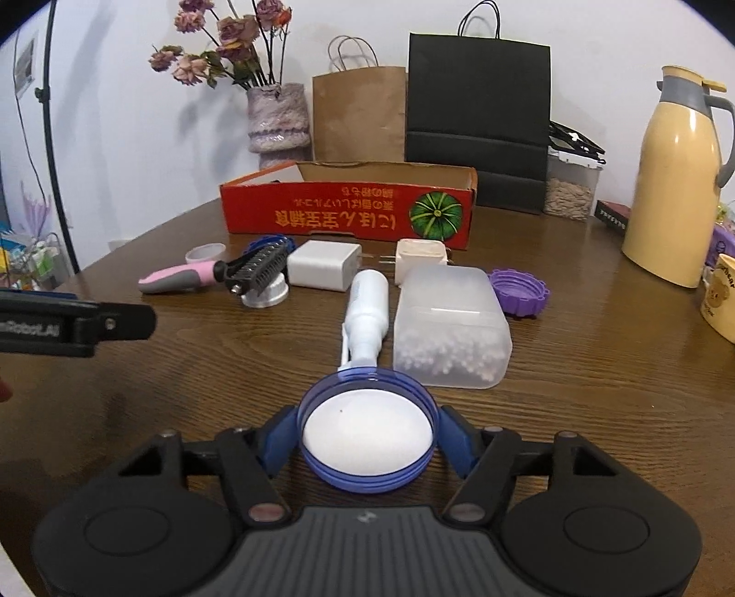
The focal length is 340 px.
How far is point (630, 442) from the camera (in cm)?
14.5
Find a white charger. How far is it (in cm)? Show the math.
Pixel: (320, 264)
Opposite edges: (287, 262), (360, 268)
Apparent span = √((360 − 287)² + (268 − 262)²) = 73 px
Real span ≈ 6.4 cm
Depth = focal length × real span ÷ apparent span = 340 × 6.4 ÷ 73 = 29.8 cm
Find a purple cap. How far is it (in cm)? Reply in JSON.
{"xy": [522, 293], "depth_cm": 25.4}
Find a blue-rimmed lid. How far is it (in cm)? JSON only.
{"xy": [358, 378], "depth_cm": 15.7}
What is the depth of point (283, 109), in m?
0.553
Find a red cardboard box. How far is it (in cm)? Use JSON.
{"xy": [371, 199], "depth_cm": 35.9}
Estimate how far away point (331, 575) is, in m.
0.041
